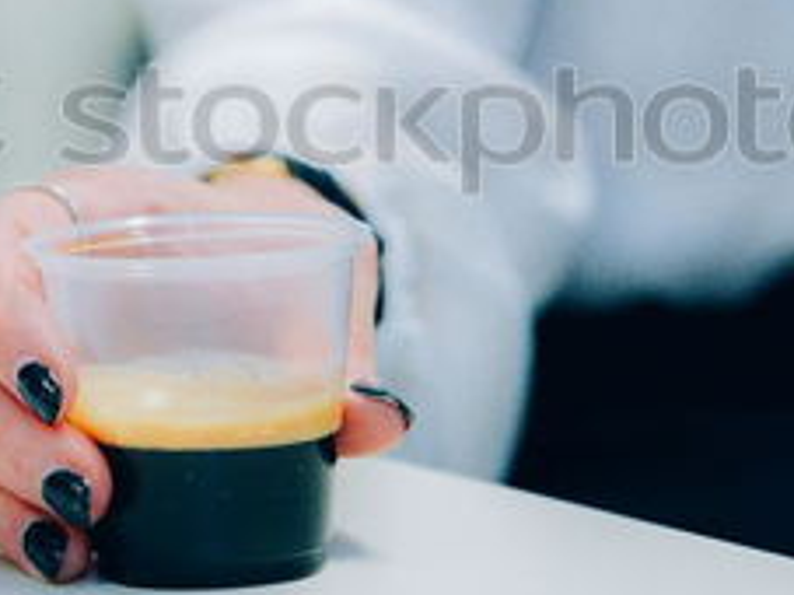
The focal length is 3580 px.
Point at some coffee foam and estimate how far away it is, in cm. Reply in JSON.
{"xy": [204, 404], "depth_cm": 67.2}
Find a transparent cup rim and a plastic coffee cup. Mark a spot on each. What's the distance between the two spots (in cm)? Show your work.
Transparent cup rim: pixel (208, 239), depth ~ 70.6 cm
Plastic coffee cup: pixel (208, 386), depth ~ 67.7 cm
Difference across the image ~ 2.7 cm
Depth difference = 70.6 - 67.7 = 2.9 cm
Straight-line distance = sqrt(difference across the image**2 + depth difference**2) = sqrt(2.7**2 + 2.9**2) = 4.0 cm
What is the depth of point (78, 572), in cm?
67.2
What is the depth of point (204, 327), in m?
0.69
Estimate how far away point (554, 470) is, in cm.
91.7
